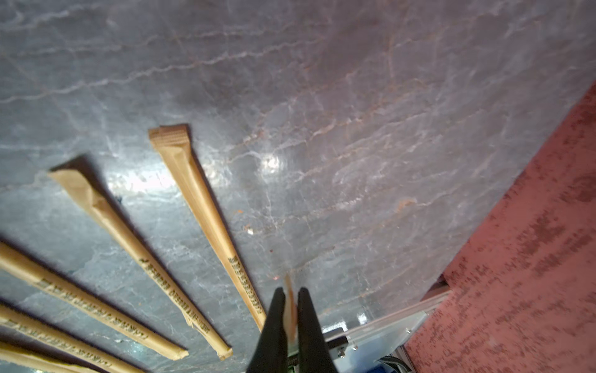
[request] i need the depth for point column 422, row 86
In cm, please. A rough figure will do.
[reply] 12 centimetres
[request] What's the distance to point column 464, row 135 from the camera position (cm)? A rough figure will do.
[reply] 15 centimetres
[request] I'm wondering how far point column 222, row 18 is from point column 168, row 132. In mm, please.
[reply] 47 millimetres
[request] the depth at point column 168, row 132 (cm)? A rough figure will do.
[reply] 9 centimetres
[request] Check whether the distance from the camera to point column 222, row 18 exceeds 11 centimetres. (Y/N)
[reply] N
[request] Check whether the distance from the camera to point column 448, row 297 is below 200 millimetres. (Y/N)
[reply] N
